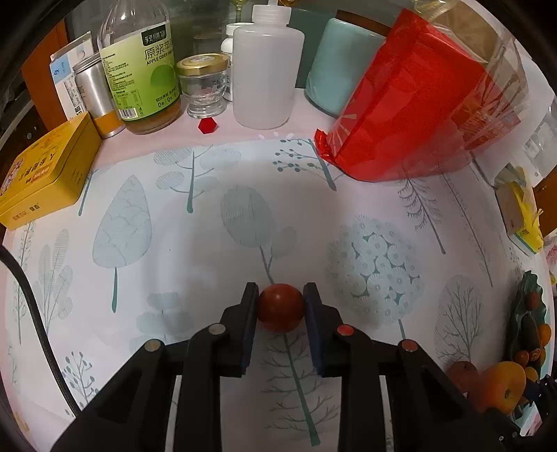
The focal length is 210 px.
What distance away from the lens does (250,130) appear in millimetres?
196

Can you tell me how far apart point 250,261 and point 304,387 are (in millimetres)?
89

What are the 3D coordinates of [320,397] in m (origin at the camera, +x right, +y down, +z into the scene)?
(0.027, 0.101, 0.104)

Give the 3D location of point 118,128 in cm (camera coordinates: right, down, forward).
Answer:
(-18.9, -12.8, 17.8)

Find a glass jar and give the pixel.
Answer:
(203, 85)

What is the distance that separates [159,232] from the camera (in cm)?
13.9

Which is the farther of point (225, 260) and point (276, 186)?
point (276, 186)

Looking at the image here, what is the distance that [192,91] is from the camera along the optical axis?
17.3cm

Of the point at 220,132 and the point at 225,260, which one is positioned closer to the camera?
the point at 225,260

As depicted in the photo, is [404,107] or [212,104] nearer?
[404,107]

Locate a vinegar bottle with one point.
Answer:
(142,69)

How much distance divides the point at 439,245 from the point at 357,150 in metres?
0.122

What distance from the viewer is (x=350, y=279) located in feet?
0.461

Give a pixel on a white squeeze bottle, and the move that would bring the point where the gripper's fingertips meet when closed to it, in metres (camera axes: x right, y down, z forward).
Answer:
(266, 69), offset (-0.009, -0.175, 0.010)

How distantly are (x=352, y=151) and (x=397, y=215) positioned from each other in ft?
0.232

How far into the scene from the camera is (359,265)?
146mm

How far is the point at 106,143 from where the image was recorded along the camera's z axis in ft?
0.576

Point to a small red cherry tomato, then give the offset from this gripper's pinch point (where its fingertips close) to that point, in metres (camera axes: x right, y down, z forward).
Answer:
(280,308), offset (0.002, 0.001, -0.029)

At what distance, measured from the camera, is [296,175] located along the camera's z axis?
175mm

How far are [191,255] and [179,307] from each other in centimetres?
3.6

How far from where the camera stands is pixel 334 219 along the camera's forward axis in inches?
6.30

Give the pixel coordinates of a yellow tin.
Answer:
(41,173)
